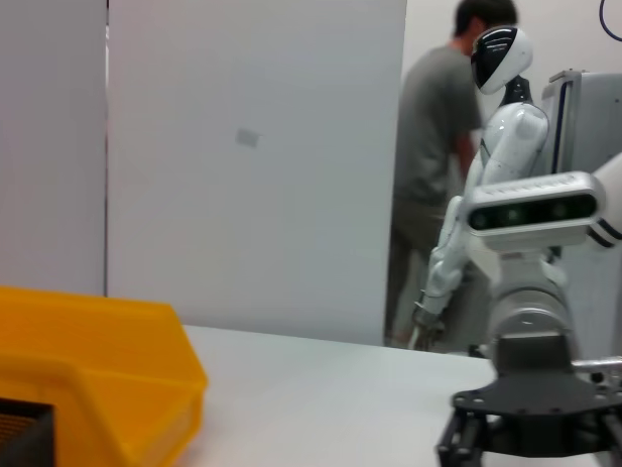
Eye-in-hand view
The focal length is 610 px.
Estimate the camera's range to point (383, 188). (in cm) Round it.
81 cm
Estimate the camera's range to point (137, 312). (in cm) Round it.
50 cm
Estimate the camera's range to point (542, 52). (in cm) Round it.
247 cm
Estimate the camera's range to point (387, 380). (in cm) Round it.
68 cm
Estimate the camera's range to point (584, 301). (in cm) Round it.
193 cm
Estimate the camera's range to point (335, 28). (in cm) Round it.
79 cm
